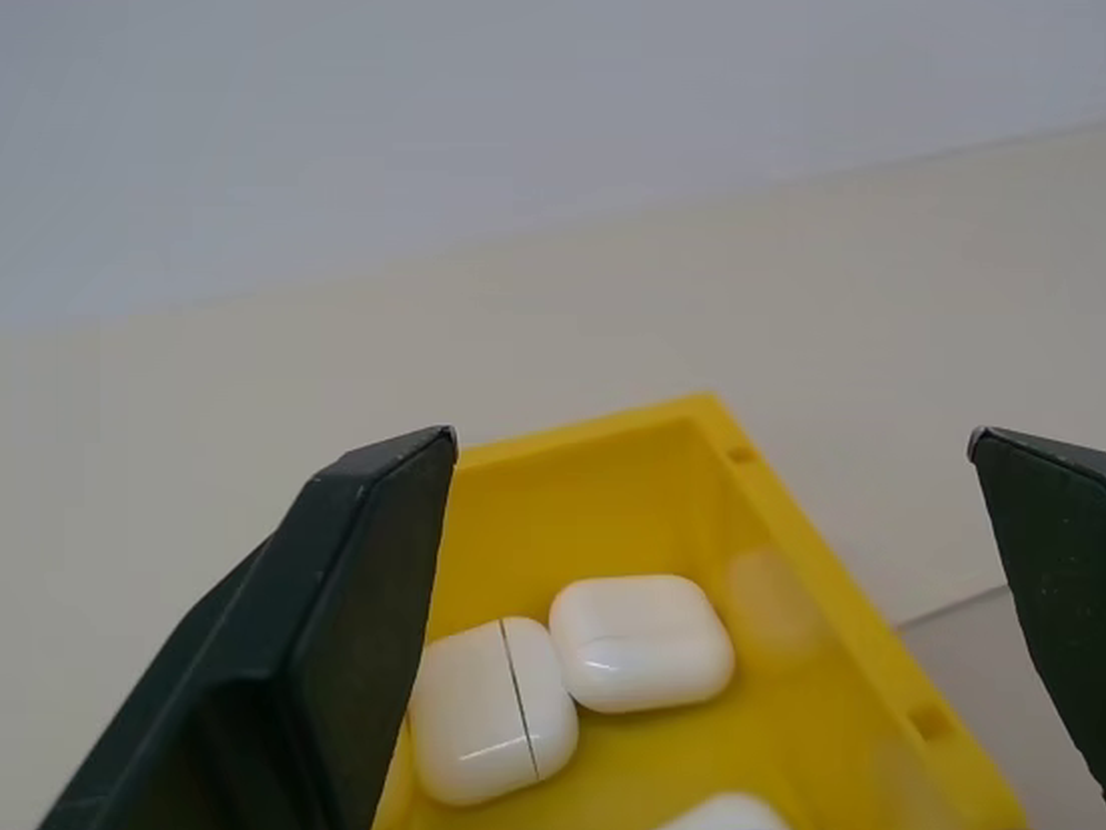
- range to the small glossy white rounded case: 21.1 cm.
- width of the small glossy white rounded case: 4.6 cm.
